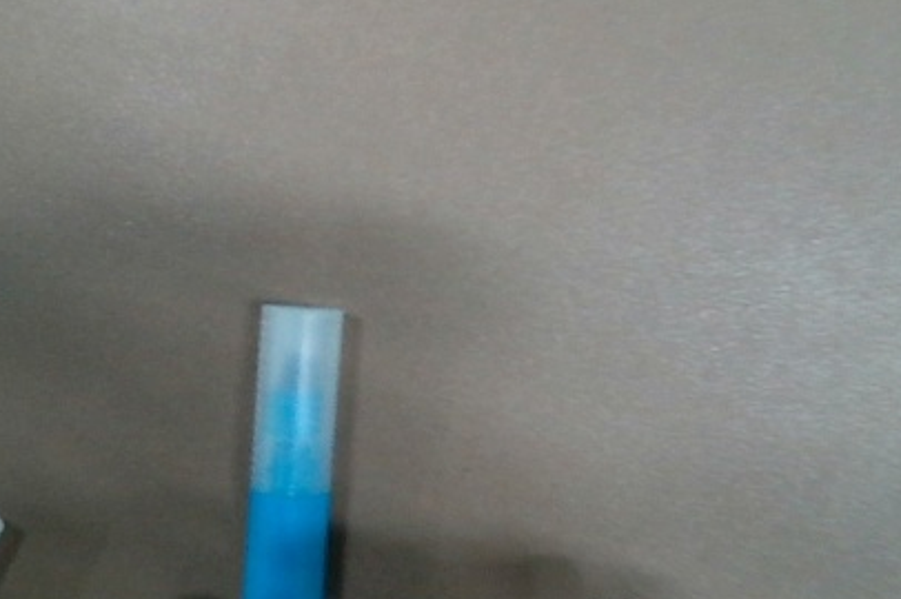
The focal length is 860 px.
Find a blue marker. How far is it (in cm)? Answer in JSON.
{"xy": [298, 349], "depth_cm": 16.0}
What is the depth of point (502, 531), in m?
0.17
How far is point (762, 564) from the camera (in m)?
0.16
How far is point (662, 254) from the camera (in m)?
0.16
